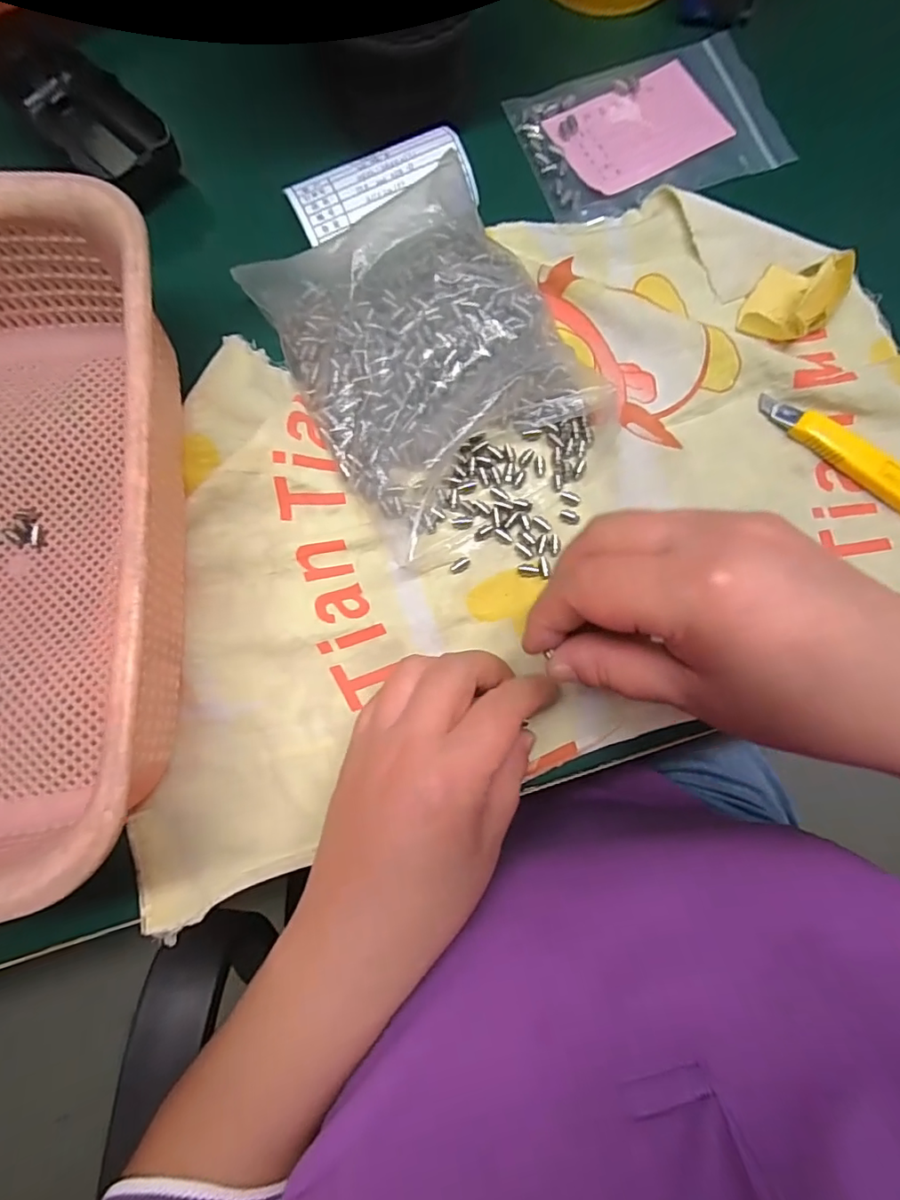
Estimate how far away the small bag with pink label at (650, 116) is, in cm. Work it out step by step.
Edge pixels: (531, 170), (762, 95)
Real size: about 14.7 cm
Size in the image = sqrt((762 - 531)^2 + (170 - 95)^2) = 243 px
Focal length: about 540 px
Depth = focal length * real size / size in the image = 540 * 14.7 / 243 = 32.7 cm
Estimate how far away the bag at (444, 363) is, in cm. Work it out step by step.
Edge pixels: (355, 224), (548, 575)
Real size: about 20.2 cm
Size in the image = sqrt((548 - 355)^2 + (575 - 224)^2) = 401 px
Depth = focal length * real size / size in the image = 540 * 20.2 / 401 = 27.2 cm
